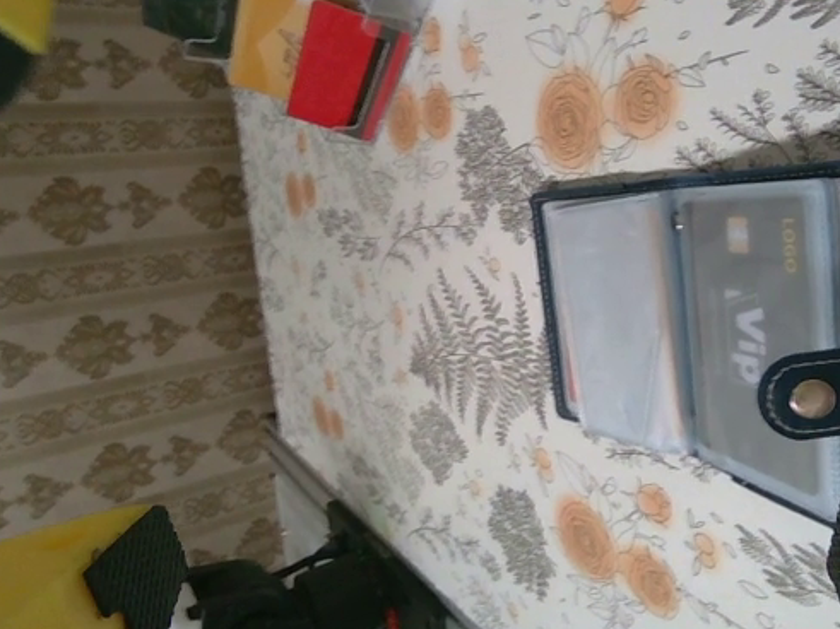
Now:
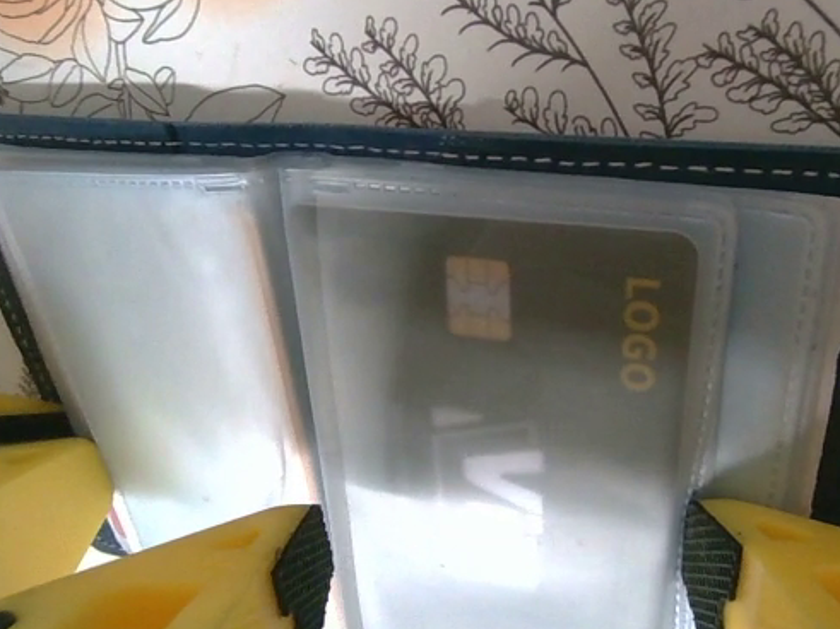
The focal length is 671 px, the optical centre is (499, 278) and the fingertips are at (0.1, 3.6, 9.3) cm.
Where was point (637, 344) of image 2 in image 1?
[789, 249]
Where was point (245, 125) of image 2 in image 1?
[652, 180]
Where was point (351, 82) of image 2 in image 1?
[691, 164]
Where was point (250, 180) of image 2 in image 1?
[654, 196]
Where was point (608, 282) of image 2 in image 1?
[777, 221]
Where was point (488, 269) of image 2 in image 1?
[740, 221]
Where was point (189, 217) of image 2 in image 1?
[629, 215]
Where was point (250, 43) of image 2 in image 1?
[653, 155]
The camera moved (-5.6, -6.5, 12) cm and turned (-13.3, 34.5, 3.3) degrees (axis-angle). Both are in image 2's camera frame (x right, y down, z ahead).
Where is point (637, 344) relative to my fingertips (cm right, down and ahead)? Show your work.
Match in image 1: (789, 249)
Lens distortion: small
With the camera's turn undone = (789, 249) rotated by (13.3, -34.5, -3.3) degrees = (361, 86)
Parallax in x = 361 - 637 = -276 px
Pixels from centre = 361 - 499 = -138 px
Depth = (focal length * move right - pixels from centre * move ahead) / parallax = (671 * (-5.6) - (-138) * 12) / (-276) = (-3757.6 - (-1656)) / (-276) = -2101.6 / (-276) = 7.6 cm
Right of the camera = (x - centre x) * depth / focal length = (637 - 499) * 7.6 / 671 = 1.6 cm
Down from the camera = (y - centre y) * depth / focal length = (344 - 278) * 7.6 / 671 = 0.7 cm
From the fingertips = (right, down, depth) - fingertips = (1.6, 0.7, 7.6) - (0.1, 3.6, 9.3) = (1.5, -2.9, -1.7) cm
Between the fingers? no
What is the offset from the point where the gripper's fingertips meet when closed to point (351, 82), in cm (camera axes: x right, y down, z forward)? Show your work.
Match in image 1: (691, 164)
Lens distortion: small
With the camera's turn undone = (691, 164) rotated by (13.3, -34.5, -3.3) degrees = (258, -14)
Parallax in y = -14 - 82 = -96 px
Pixels from centre = -14 - 278 = -292 px
Depth = (focal length * move down - pixels from centre * move ahead) / parallax = (671 * (-6.5) - (-292) * 12) / (-96) = (-4361.5 - (-3504)) / (-96) = -857.5 / (-96) = 8.9 cm
Right of the camera = (x - centre x) * depth / focal length = (351 - 499) * 8.9 / 671 = -2.0 cm
Down from the camera = (y - centre y) * depth / focal length = (82 - 278) * 8.9 / 671 = -2.6 cm
From the fingertips = (right, down, depth) - fingertips = (-2.0, -2.6, 8.9) - (0.1, 3.6, 9.3) = (-2.1, -6.2, -0.4) cm
Between the fingers? no
